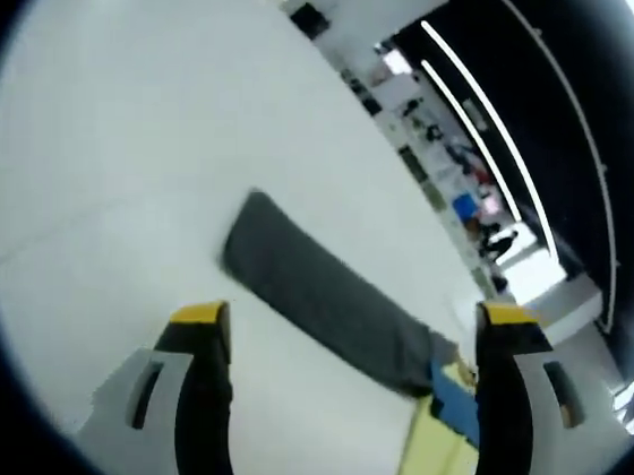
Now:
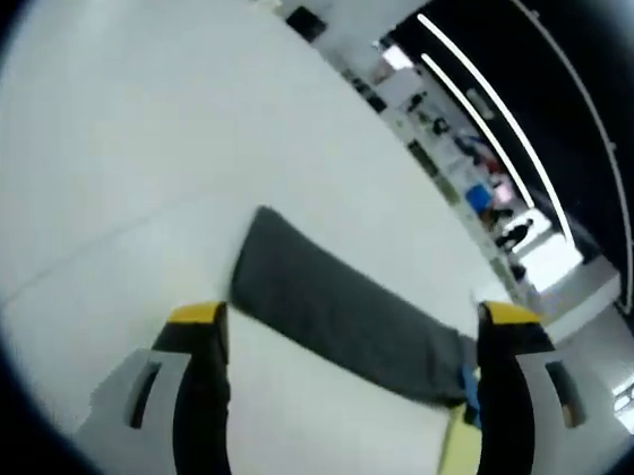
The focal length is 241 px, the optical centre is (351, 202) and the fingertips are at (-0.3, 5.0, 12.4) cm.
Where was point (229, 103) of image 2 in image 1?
[231, 95]
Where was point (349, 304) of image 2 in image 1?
[326, 286]
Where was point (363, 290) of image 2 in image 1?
[341, 276]
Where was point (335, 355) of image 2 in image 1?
[310, 328]
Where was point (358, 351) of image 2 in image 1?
[330, 329]
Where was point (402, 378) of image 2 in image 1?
[370, 360]
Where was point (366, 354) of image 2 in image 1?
[337, 332]
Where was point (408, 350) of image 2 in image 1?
[376, 335]
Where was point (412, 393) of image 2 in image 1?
[380, 376]
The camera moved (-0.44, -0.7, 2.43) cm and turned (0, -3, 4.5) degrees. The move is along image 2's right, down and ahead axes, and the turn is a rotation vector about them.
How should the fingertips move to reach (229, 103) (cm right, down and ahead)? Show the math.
In image 1: (231, 95)
Lens distortion: too large to triangulate
Estimated depth ≈ 22.7 cm
Right of the camera ≈ -13.6 cm
Down from the camera ≈ -11.0 cm
From the fingertips = (right, down, depth) - fingertips = (-13.6, -11.0, 22.7) - (-0.3, 5.0, 12.4) = (-13.3, -16.0, 10.3) cm
Between the fingers? no
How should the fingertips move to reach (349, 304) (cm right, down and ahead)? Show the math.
In image 1: (326, 286)
Lens distortion: too large to triangulate
Estimated depth ≈ 18.7 cm
Right of the camera ≈ -0.2 cm
Down from the camera ≈ 8.5 cm
From the fingertips = (right, down, depth) - fingertips = (-0.2, 8.5, 18.7) - (-0.3, 5.0, 12.4) = (0.1, 3.5, 6.3) cm
Between the fingers? no
